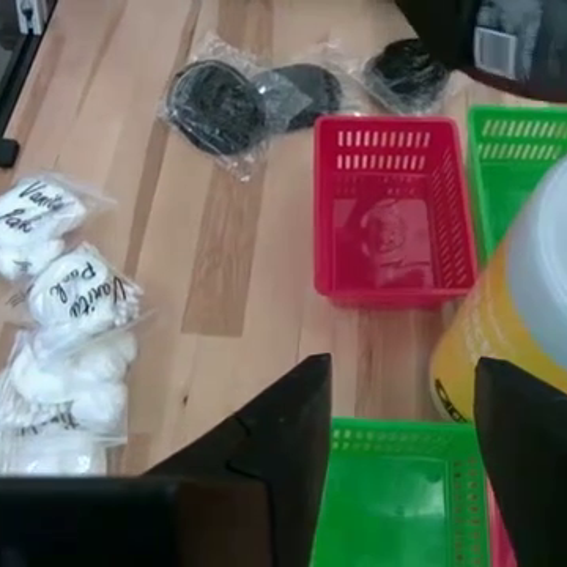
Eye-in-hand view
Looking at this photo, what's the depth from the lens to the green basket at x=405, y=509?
0.342 m.

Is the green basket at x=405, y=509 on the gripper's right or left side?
Right.

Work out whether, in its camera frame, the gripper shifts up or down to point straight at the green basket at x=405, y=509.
Down.

